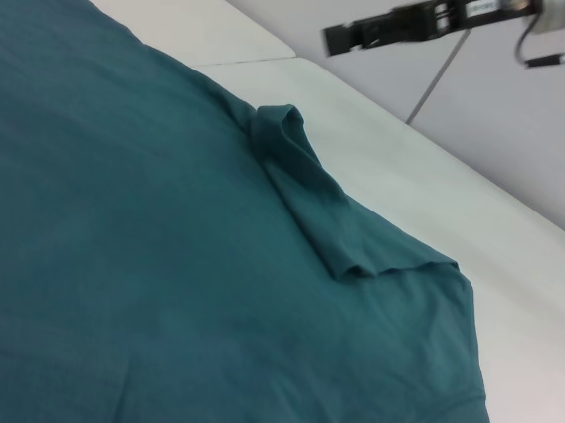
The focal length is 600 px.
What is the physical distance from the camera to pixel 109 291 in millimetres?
317

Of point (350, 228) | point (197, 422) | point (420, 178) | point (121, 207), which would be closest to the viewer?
point (197, 422)

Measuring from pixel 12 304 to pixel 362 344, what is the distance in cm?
20.5

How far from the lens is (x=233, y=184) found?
468mm

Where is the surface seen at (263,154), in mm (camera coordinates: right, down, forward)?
(-17, -50, 531)

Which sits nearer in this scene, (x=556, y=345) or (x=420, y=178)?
(x=556, y=345)

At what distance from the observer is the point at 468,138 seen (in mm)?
784

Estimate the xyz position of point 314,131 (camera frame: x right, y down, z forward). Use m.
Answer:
(0.034, -0.084, 0.639)

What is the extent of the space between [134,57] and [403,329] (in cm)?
35.2

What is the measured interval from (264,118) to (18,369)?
1.082 feet

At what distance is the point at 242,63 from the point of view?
2.317ft

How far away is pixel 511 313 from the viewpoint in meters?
0.512

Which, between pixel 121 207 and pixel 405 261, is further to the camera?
pixel 405 261

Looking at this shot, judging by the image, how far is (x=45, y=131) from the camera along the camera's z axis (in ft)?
1.335

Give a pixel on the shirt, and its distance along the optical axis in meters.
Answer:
(310,184), 0.521 meters

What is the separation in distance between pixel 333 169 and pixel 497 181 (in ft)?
1.006

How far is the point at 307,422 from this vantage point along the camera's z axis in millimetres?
309

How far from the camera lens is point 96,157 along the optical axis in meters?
0.411
